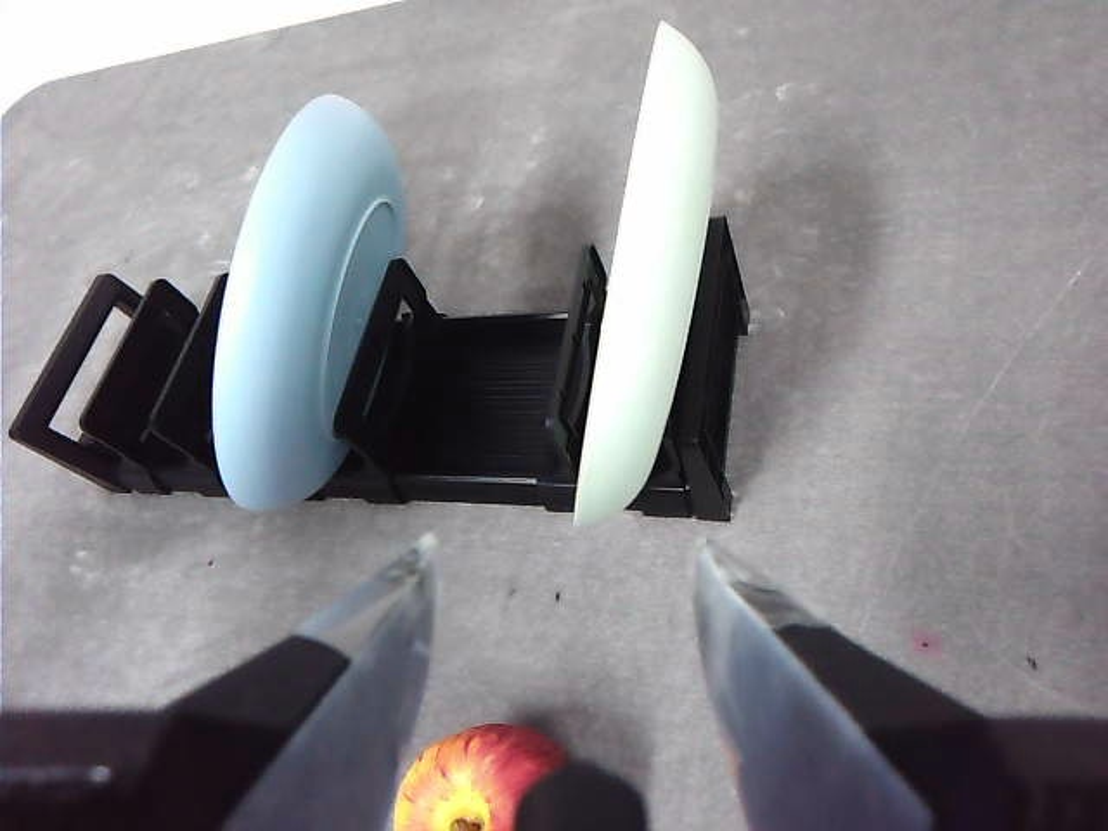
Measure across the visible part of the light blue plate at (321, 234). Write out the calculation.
Physical size ≈ 18.5 cm
Edge pixels: (248, 508), (357, 107)
Size in pixels = √((357 − 248)² + (508 − 107)²) = 416 px
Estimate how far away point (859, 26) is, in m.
0.510
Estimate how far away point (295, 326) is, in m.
0.305
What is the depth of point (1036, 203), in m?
0.402
